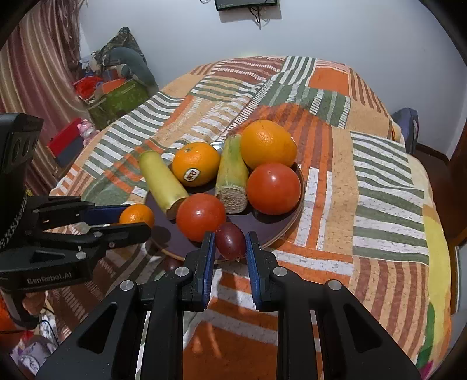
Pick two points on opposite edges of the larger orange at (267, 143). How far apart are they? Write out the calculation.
True size ≈ 5.9 cm
Edges: (240, 145), (294, 142)
Size in the image = sqrt((294 - 240)^2 + (145 - 142)^2) = 54 px
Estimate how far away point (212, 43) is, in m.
0.976
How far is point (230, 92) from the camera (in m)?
0.418
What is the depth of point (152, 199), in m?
0.220
